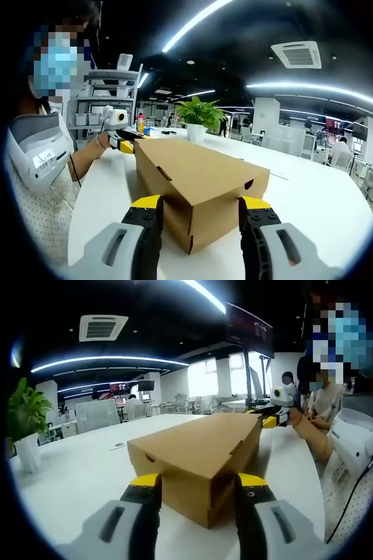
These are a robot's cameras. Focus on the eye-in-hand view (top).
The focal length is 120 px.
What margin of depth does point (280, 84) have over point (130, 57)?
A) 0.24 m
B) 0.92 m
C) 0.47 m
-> B
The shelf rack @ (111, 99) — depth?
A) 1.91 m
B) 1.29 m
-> A
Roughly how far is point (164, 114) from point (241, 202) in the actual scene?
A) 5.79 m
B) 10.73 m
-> A
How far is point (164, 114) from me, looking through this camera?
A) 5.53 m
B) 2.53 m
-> A
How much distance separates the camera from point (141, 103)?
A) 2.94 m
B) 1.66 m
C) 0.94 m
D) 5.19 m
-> D
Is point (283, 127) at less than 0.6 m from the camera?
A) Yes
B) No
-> B
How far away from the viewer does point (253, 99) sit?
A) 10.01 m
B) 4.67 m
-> B
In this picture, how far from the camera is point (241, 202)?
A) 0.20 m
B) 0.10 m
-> B
